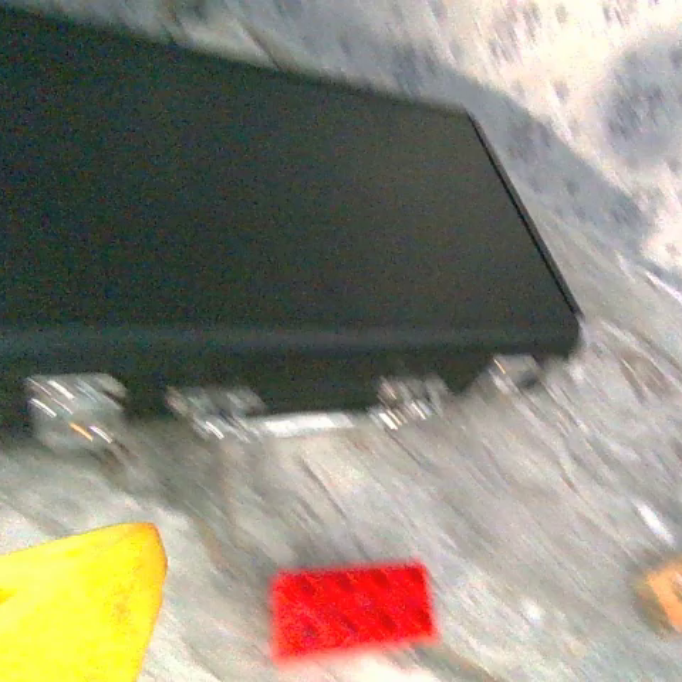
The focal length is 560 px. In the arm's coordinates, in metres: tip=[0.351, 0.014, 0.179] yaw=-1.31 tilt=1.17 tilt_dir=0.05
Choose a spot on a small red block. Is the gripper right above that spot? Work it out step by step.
Small red block: pixel (372, 604)
Where the gripper would land: (235, 678)
Gap right in the image: about 0.046 m
Gap up in the image: about 0.027 m
Image right, in the arm's axes = (cos(yaw), sin(yaw)) = (cos(-1.31), sin(-1.31)) = (0.258, -0.966)
Image up, in the arm's axes = (-sin(yaw), cos(yaw)) = (0.966, 0.258)
Move = gap right * image right + gap up * image up = 0.046 * (0.258, -0.966) + 0.027 * (0.966, 0.258) = (0.038, -0.037) m
New position = tip + move = (0.351, 0.014) + (0.038, -0.037) = (0.389, -0.023) m
Distance to move = sqrt(0.038^2 + (-0.037)^2) = 0.053 m
Lined up (within 0.02 m)? 0.053 >= 0.02, so no
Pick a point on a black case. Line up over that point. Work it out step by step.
Black case: pixel (185, 219)
Where the gripper would land: (235, 678)
Gap right in the image: about -0.067 m
Gap up in the image: about 0.153 m
Image right, in the arm's axes = (cos(yaw), sin(yaw)) = (cos(-1.31), sin(-1.31)) = (0.258, -0.966)
Image up, in the arm's axes = (-sin(yaw), cos(yaw)) = (0.966, 0.258)
Move = gap right * image right + gap up * image up = -0.067 * (0.258, -0.966) + 0.153 * (0.966, 0.258) = (0.131, 0.104) m
New position = tip + move = (0.351, 0.014) + (0.131, 0.104) = (0.482, 0.118) m
Distance to move = sqrt(0.131^2 + 0.104^2) = 0.167 m
Already lined up (within 0.02 m)? 0.167 >= 0.02, so no
